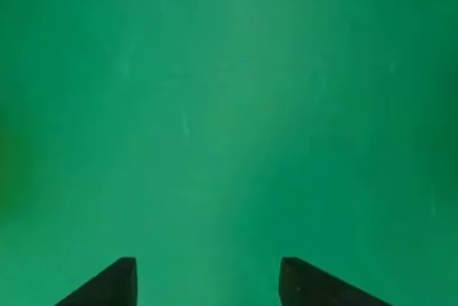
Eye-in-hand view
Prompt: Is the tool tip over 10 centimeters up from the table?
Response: Yes

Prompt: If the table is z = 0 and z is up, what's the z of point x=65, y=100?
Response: It's 0.0 centimeters up.

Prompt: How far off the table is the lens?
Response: The camera is at 29.7 centimeters.

